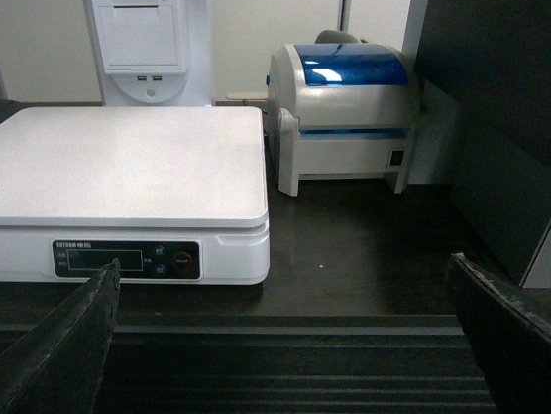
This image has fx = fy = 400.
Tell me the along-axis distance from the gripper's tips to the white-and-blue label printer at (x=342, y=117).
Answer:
Approximately 39.2cm.
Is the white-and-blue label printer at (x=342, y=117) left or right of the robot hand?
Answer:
Right for the white-and-blue label printer at (x=342, y=117).
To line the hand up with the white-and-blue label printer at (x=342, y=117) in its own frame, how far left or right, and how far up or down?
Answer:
It's 10.9cm to the right and 10.6cm down.
